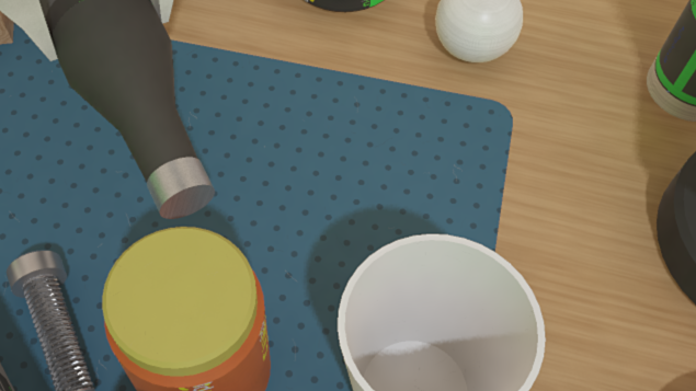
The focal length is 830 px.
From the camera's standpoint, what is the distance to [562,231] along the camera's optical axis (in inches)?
20.18

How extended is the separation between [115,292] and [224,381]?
0.063 metres

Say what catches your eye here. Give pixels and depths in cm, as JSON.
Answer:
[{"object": "bottle", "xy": [125, 72], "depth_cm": 41.8}, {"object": "bolt", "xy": [53, 323], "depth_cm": 44.0}, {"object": "ball", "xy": [479, 19], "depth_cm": 53.0}]

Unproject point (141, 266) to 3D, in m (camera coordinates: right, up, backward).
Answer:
(-0.093, -0.032, -0.368)

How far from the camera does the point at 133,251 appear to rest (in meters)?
0.371

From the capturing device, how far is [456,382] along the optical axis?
1.496 ft

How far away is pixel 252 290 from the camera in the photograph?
0.365 m

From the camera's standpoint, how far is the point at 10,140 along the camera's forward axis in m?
0.526

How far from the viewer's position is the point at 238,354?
367 mm

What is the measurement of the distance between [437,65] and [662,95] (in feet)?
0.485

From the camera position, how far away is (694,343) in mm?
480

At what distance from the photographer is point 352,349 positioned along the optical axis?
1.307ft

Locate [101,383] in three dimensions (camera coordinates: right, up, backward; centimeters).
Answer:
(-13.7, -10.4, -44.9)
